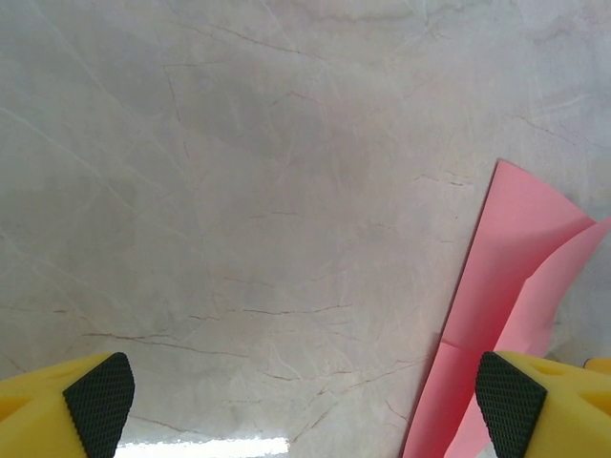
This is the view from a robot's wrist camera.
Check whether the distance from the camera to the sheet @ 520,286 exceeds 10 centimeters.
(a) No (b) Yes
(b)
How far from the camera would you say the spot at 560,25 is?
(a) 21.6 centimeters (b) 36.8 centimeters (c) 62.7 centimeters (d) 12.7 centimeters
(a)
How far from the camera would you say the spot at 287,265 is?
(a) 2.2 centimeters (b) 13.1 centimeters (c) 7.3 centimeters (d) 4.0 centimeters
(b)
